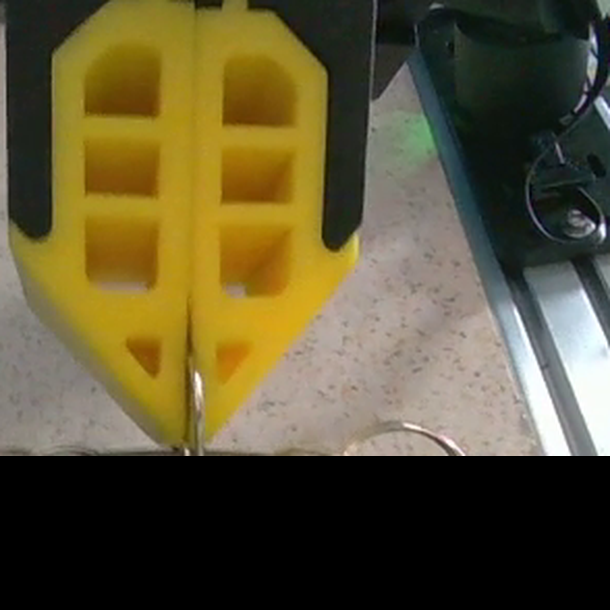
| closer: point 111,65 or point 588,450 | Point 111,65 |
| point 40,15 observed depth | 4.1 inches |
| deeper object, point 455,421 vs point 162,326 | Point 455,421 |
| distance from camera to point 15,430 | 14.1 inches |
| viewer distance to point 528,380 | 13.6 inches |
